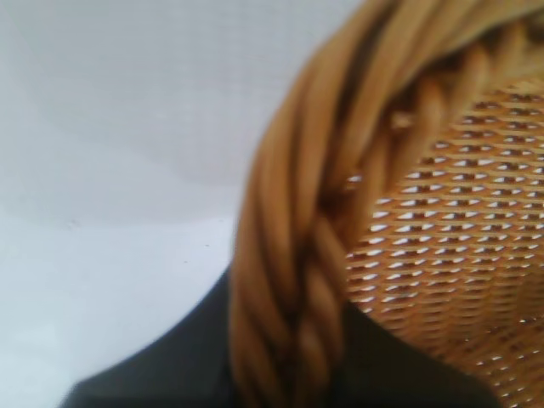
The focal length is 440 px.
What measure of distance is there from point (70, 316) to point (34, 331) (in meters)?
0.019

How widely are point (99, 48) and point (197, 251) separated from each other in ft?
0.378

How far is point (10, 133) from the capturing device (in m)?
0.199

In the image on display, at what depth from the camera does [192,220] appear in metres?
0.242

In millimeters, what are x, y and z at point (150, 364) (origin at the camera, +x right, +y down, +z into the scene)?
(-19, 25, 66)

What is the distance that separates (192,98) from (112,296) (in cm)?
11.6

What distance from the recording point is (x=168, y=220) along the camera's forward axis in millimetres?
237

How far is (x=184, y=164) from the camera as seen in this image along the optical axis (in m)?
0.231

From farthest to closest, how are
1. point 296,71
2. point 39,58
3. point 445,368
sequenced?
point 296,71 > point 39,58 > point 445,368

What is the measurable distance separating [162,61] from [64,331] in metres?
0.152

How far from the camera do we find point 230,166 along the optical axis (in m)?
0.240

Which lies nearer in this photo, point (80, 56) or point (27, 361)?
point (80, 56)

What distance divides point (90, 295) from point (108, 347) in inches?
1.38

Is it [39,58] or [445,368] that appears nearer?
[445,368]

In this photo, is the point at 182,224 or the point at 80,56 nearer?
the point at 80,56

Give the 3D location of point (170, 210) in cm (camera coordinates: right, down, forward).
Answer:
(-5.7, 1.0, 23.6)

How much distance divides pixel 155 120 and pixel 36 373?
153 millimetres

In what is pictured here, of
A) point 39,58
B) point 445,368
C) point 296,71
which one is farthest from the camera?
point 296,71

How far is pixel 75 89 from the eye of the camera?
203 mm

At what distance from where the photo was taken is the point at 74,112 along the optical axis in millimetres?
205

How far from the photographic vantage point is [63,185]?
0.702ft

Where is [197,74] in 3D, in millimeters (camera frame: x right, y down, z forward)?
(-40, -59, 218)

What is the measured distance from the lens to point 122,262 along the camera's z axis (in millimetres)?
236
